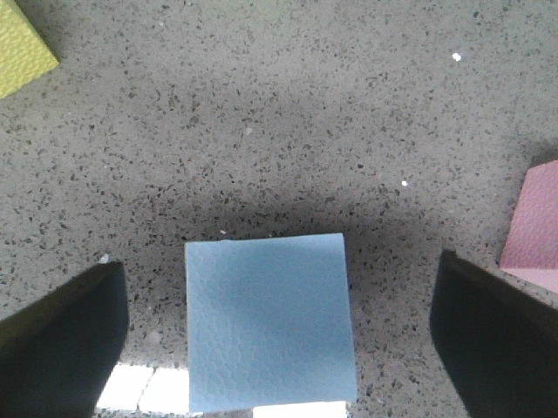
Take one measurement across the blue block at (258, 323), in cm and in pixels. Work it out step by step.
True size ~ 5.9 cm
Opposite edges: (188, 327), (349, 318)
Size in pixels = sqrt((349 - 188)**2 + (327 - 318)**2) = 161 px
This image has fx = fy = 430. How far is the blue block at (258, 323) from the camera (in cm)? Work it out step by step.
Depth = focal length * true size / size in pixels = 430 * 5.9 / 161 = 15.8 cm
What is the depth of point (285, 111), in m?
0.23
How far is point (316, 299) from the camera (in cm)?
15.8
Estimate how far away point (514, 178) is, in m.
0.24
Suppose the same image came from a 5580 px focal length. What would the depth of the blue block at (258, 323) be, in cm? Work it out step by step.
Depth = focal length * true size / size in pixels = 5580 * 5.9 / 161 = 204.5 cm
